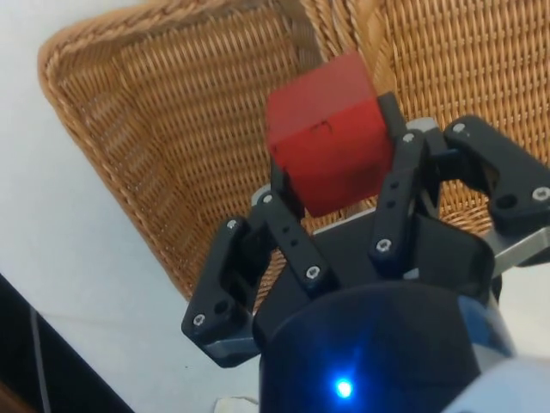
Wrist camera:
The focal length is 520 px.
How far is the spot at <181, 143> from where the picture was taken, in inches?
17.4 in
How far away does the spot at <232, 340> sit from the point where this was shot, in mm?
163 mm
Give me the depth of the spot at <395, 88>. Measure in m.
0.398 m
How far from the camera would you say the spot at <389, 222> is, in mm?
142 mm
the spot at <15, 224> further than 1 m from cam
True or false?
false
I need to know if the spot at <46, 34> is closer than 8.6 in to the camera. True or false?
false
